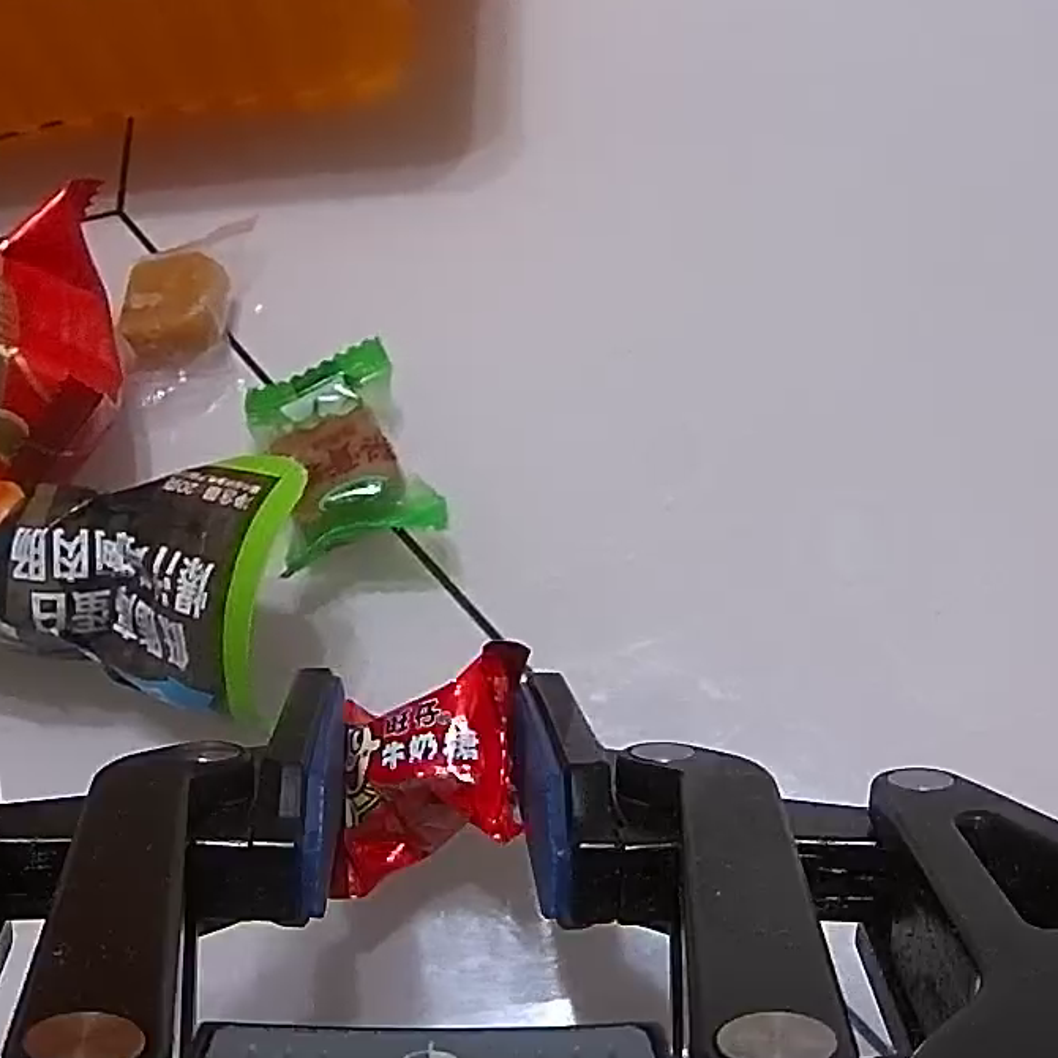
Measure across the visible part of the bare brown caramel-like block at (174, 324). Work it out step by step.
Physical size ≈ 2.5 cm
Edge pixels: (172, 250), (176, 367)
Size in pixels = √((176 − 172)² + (367 − 250)²) = 117 px
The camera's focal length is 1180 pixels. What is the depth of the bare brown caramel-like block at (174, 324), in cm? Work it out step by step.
Depth = focal length × physical size / size in pixels = 1180 × 2.5 / 117 = 25.2 cm
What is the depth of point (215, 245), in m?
0.272
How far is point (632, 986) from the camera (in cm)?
16.4
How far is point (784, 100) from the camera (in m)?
0.275
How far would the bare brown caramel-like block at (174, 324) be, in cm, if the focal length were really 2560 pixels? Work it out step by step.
Depth = focal length × physical size / size in pixels = 2560 × 2.5 / 117 = 54.7 cm
